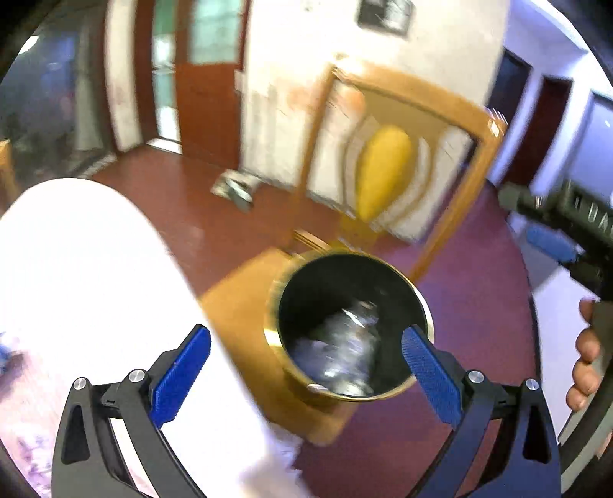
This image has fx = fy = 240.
- At what distance from the camera does pixel (x=205, y=218) appear? Reply in plain English.
- About 4.5 feet from the camera.
- At what distance from the camera does pixel (x=456, y=254) appear? Reply in plain English.
- About 4.8 feet from the camera.
- At what distance from the camera does pixel (x=223, y=124) appear? Reply in plain English.
- About 4.8 feet from the camera.
- At what distance from the camera does pixel (x=335, y=163) appear? Reply in plain English.
- About 4.4 feet from the camera.
